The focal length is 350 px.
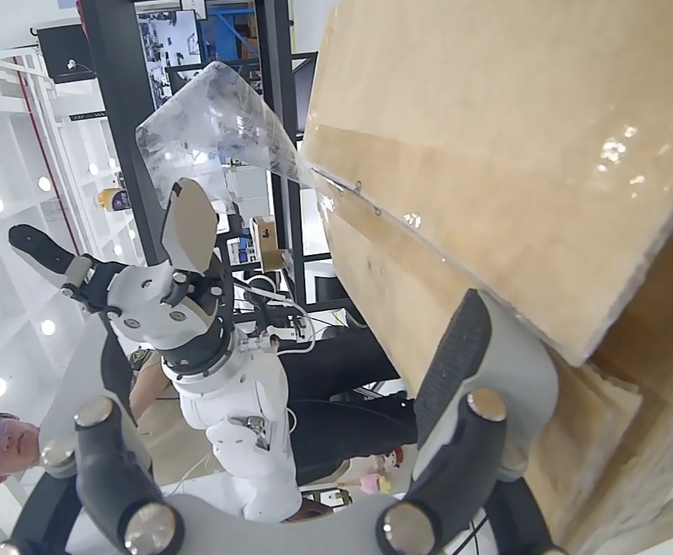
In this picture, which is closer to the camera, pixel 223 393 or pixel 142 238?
pixel 223 393

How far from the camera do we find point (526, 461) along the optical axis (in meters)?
0.08

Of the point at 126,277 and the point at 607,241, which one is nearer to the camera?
the point at 607,241

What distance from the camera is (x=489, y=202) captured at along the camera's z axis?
0.11 meters

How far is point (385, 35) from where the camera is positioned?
0.586 feet

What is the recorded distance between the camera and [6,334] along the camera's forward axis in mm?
3388

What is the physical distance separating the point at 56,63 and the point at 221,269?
14.005 ft

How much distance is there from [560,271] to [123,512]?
104mm

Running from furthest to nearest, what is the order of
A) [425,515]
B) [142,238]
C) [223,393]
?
[142,238] → [223,393] → [425,515]

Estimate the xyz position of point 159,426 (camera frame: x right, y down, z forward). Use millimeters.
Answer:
(-407, 350, 751)

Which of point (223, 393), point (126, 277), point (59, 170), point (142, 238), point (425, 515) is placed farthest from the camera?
point (59, 170)

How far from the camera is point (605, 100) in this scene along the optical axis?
7.7cm

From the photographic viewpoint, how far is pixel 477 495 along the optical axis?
66 millimetres

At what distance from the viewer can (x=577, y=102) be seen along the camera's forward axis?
84 mm

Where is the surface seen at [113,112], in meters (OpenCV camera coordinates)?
(-0.435, -0.319, 0.616)

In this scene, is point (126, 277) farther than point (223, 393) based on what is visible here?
No

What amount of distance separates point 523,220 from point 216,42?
12.493 feet

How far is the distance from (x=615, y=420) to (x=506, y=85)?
0.09 meters

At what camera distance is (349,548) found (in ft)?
0.18

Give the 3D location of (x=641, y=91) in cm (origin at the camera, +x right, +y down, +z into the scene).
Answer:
(6.1, -3.7, 7.0)

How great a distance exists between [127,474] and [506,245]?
10.5cm

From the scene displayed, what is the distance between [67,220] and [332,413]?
18.273 ft

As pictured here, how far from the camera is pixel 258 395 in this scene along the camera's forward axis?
1.079 ft
